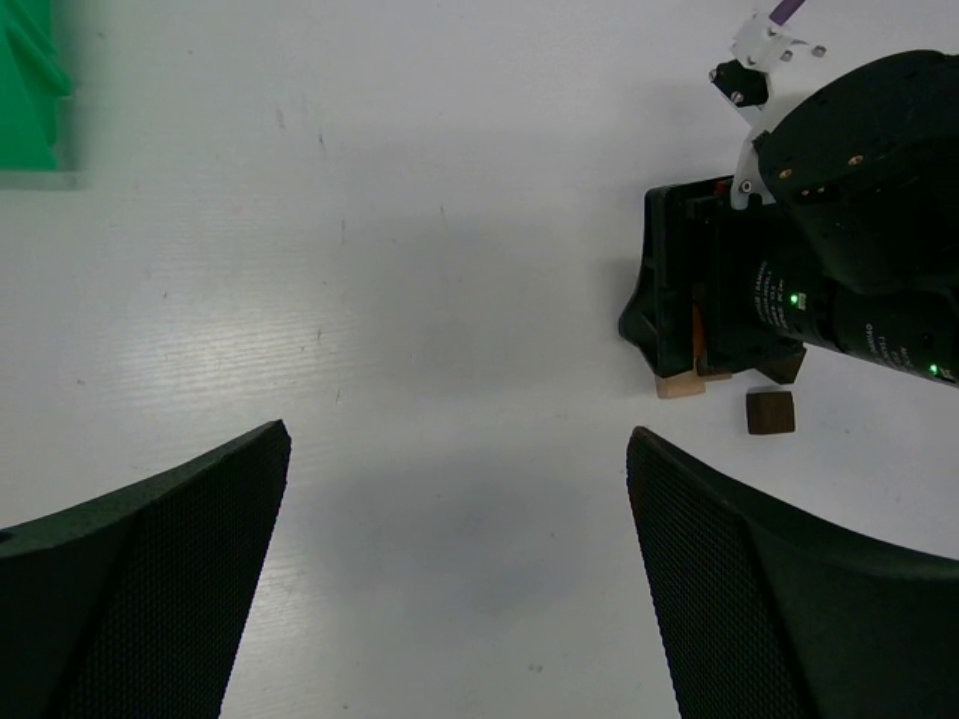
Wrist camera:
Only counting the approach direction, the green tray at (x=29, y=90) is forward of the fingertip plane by 21.4 centimetres.
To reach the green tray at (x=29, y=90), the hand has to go left.
